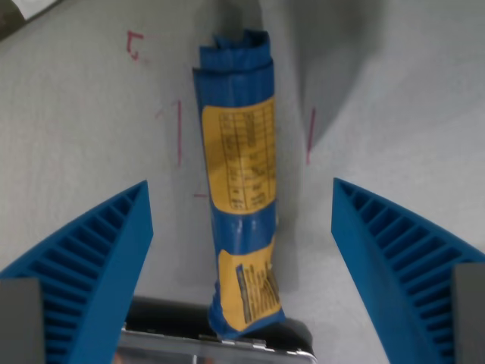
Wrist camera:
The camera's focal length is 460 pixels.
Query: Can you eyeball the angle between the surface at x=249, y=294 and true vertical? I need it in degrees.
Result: Roughly 85°
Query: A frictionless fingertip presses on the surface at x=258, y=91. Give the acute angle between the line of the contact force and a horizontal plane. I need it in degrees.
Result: Roughly 64°
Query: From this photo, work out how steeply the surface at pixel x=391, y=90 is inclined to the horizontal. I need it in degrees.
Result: Roughly 0°
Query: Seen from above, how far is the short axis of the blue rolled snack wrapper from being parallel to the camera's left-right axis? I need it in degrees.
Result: Roughly 4°
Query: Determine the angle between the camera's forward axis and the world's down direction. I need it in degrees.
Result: Roughly 24°
